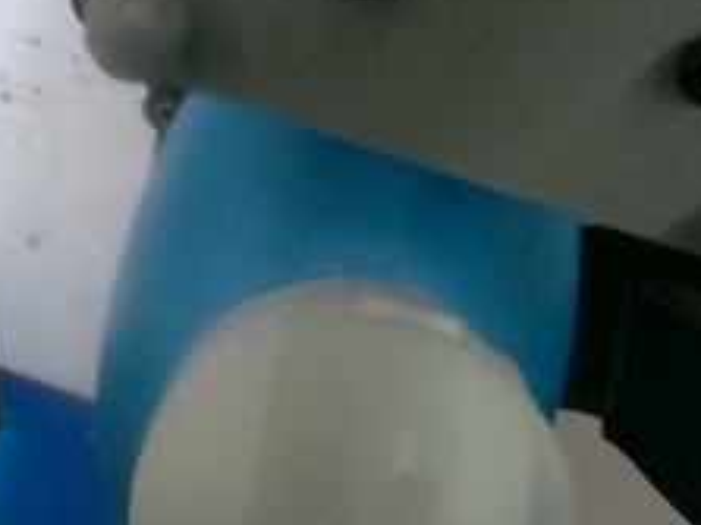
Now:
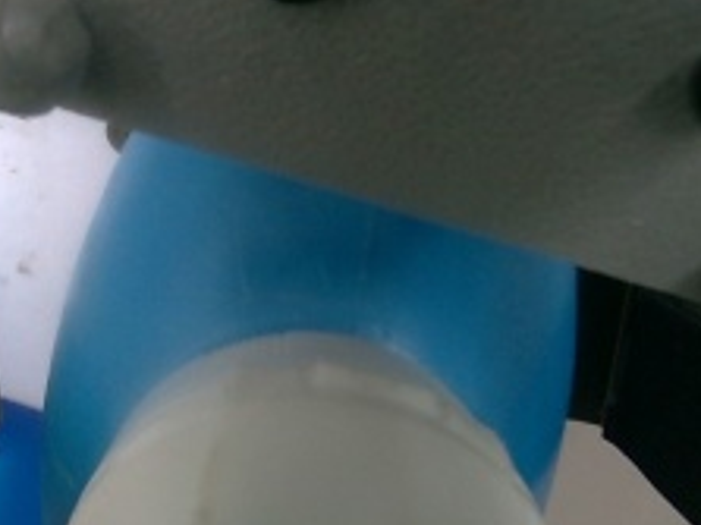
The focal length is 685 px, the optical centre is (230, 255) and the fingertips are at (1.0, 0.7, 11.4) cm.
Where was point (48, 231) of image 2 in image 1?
[59, 205]
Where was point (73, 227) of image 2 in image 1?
[84, 202]
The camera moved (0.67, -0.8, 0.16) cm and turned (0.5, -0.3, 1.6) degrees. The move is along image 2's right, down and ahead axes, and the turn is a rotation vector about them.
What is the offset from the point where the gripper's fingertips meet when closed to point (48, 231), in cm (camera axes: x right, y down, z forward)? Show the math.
Match in image 1: (59, 205)
Lens distortion: small
Corrected for the turn = (59, 205) rotated by (-0.5, 0.3, -1.6) degrees = (62, 216)
Parallax in y = 216 − 231 = -15 px
Pixels from centre = 216 − 255 = -39 px
Depth = (focal length × move down − pixels from centre × move ahead) ÷ parallax = (685 × (-0.8) − (-39) × 0.16) ÷ (-15) = (-548 − (-6.24)) ÷ (-15) = -541.76 ÷ (-15) = 36.1 cm
Right of the camera = (x − centre x) × depth ÷ focal length = (48 − 230) × 36.1 ÷ 685 = -9.6 cm
Down from the camera = (y − centre y) × depth ÷ focal length = (231 − 255) × 36.1 ÷ 685 = -1.3 cm
From the fingertips = (right, down, depth) − fingertips = (-9.6, -1.3, 36.1) − (1.0, 0.7, 11.4) = (-10.6, -2.0, 24.7) cm
Between the fingers? no
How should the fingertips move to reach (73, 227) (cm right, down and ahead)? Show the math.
Match in image 1: (84, 202)
Lens distortion: small
Corrected for the turn = (84, 202) rotated by (-0.5, 0.3, -1.6) degrees = (86, 212)
Parallax in y = 212 − 227 = -15 px
Pixels from centre = 212 − 255 = -43 px
Depth = (focal length × move down − pixels from centre × move ahead) ÷ parallax = (685 × (-0.8) − (-43) × 0.16) ÷ (-15) = (-548 − (-6.88)) ÷ (-15) = -541.12 ÷ (-15) = 36.1 cm
Right of the camera = (x − centre x) × depth ÷ focal length = (73 − 230) × 36.1 ÷ 685 = -8.3 cm
Down from the camera = (y − centre y) × depth ÷ focal length = (227 − 255) × 36.1 ÷ 685 = -1.5 cm
From the fingertips = (right, down, depth) − fingertips = (-8.3, -1.5, 36.1) − (1.0, 0.7, 11.4) = (-9.3, -2.2, 24.7) cm
Between the fingers? no
